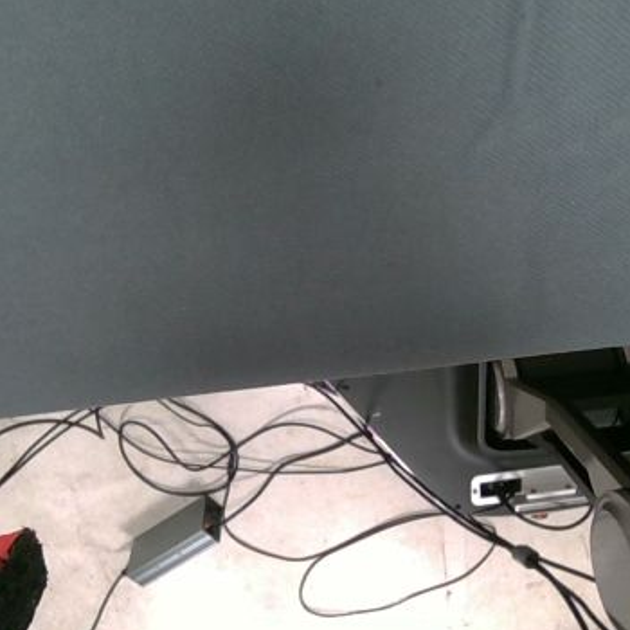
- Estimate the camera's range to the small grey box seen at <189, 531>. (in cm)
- 134.7 cm
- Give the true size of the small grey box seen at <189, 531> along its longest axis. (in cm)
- 22.1 cm
